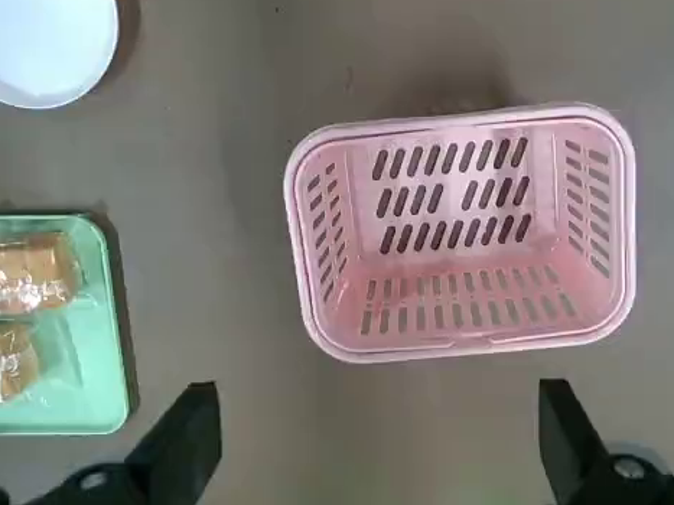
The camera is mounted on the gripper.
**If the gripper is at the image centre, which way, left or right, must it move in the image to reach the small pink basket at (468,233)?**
right

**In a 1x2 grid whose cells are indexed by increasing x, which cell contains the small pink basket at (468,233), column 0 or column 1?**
column 1

